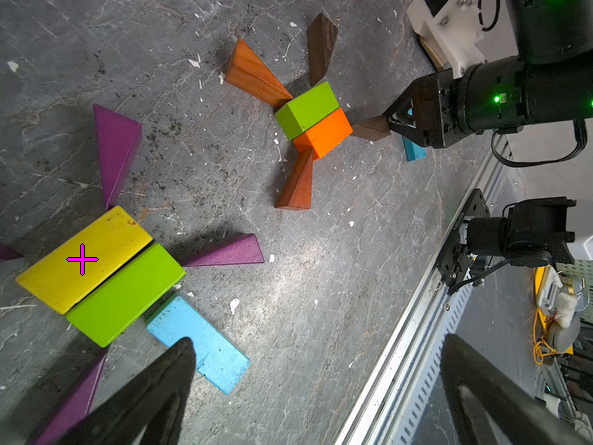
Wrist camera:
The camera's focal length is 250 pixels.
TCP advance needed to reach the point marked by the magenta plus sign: 5.9 cm.
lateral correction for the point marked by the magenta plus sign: Left.
